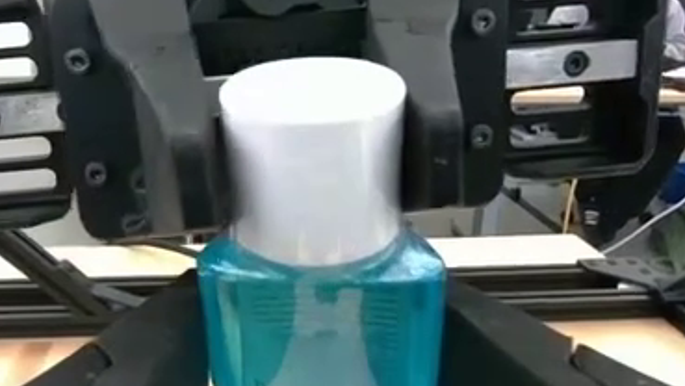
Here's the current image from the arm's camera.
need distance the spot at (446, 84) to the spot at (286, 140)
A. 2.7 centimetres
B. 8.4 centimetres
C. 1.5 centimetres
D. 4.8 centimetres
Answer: A.
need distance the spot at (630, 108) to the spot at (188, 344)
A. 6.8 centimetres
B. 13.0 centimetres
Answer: B.
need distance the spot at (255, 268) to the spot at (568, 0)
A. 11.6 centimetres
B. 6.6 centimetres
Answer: A.
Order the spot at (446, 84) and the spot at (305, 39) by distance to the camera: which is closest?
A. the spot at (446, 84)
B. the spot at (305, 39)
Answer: A.
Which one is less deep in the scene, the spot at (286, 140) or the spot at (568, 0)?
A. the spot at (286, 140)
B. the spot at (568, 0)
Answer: A.
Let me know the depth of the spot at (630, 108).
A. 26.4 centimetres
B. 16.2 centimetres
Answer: B.
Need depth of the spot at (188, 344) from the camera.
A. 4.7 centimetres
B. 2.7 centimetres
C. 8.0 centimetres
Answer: C.
